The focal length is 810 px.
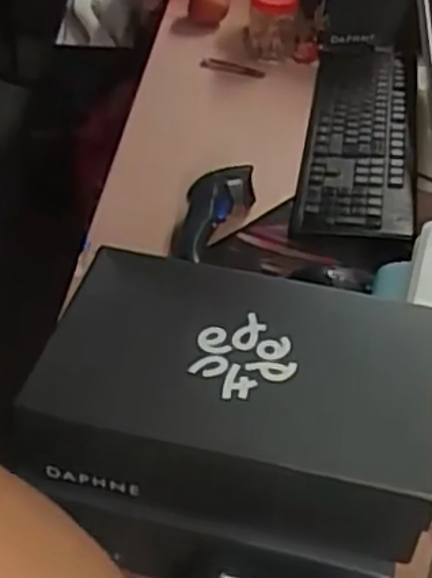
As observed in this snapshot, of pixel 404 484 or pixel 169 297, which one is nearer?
pixel 404 484

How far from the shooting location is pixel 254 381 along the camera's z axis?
60.5 cm

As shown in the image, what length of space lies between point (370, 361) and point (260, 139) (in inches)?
28.62

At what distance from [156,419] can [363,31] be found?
0.82 m

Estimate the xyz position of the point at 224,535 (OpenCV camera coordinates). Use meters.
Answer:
(0.007, 0.184, 0.629)

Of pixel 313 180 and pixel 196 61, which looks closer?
pixel 313 180

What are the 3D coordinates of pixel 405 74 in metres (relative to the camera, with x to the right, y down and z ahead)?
(0.279, -0.315, 1.167)

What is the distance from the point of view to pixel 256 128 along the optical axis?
1.27 metres

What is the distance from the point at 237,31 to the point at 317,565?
917mm

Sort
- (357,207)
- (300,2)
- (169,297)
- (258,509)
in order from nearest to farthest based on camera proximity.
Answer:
(258,509) < (169,297) < (357,207) < (300,2)

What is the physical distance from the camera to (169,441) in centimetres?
56.8

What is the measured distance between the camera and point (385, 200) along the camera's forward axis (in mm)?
968

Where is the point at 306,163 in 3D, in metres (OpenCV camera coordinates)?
(0.115, -0.159, 1.021)

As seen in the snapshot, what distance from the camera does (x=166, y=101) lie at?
1.34 m

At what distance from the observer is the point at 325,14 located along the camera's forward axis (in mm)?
1189

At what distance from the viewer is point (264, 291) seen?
657 millimetres

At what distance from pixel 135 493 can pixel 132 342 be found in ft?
0.37

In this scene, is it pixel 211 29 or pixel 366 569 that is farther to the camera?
pixel 211 29

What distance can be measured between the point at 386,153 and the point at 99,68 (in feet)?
2.53

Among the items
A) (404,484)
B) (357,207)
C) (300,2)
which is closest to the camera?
(404,484)

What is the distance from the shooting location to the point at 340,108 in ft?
3.83

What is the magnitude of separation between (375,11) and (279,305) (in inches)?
27.98

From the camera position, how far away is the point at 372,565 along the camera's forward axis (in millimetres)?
604
